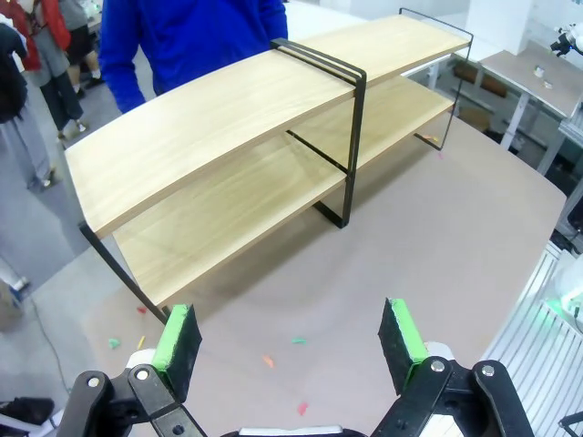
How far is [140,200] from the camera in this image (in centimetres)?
32.8

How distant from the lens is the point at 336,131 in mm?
668

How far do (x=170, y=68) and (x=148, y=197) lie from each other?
521mm

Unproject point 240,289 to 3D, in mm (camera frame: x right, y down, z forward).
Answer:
(-101, 130, 634)

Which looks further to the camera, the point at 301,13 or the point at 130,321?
the point at 301,13

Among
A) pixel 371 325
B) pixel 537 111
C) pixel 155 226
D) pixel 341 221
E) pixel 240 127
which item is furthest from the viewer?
pixel 537 111

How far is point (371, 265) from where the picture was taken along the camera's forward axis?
25.78 inches

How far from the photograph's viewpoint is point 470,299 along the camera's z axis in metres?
0.592

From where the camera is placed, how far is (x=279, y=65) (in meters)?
0.494

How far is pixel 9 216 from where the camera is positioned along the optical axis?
1.853 m

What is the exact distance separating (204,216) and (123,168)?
202 millimetres

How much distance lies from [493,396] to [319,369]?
0.500m

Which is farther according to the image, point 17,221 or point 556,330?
point 17,221

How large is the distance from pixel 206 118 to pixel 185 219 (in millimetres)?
200

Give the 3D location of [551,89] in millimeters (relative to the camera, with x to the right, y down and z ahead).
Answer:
(1473, -758, 1338)

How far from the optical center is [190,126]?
40.3 cm

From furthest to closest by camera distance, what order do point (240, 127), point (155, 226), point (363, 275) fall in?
point (363, 275) > point (155, 226) > point (240, 127)

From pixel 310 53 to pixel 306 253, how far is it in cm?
38.9

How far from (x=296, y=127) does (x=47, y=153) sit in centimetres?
232.7

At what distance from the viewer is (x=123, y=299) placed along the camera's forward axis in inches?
24.60

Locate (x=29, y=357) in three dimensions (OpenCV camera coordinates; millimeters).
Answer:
(-1399, 716, 1258)

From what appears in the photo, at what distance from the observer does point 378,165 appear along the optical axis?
828 millimetres

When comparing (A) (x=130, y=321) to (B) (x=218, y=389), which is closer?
(B) (x=218, y=389)
